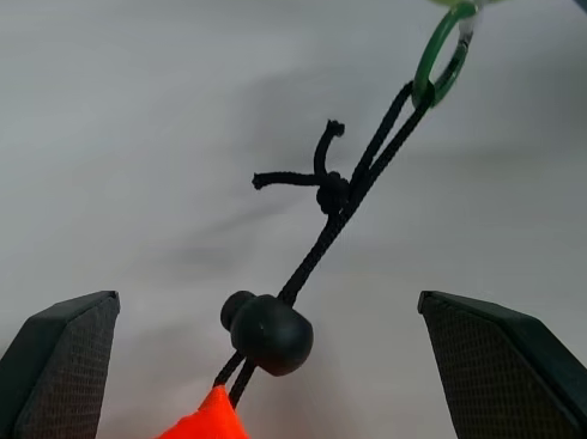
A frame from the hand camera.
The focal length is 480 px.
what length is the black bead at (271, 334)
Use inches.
It's 0.9 inches long.

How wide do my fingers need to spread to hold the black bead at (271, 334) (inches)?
That'd be about 0.6 inches.

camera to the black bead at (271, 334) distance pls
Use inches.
It's about 4.1 inches away.

